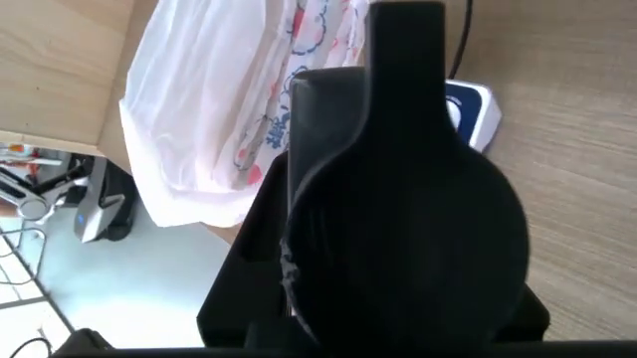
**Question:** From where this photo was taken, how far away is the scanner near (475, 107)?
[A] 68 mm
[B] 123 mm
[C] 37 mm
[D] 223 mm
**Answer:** [D] 223 mm

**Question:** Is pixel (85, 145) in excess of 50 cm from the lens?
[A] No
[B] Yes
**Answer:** [B] Yes

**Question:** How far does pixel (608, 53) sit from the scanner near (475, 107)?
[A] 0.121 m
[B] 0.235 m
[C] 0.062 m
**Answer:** [A] 0.121 m

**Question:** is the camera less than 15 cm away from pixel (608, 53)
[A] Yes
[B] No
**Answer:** [B] No

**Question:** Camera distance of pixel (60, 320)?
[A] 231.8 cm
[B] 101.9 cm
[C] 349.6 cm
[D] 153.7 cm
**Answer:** [A] 231.8 cm

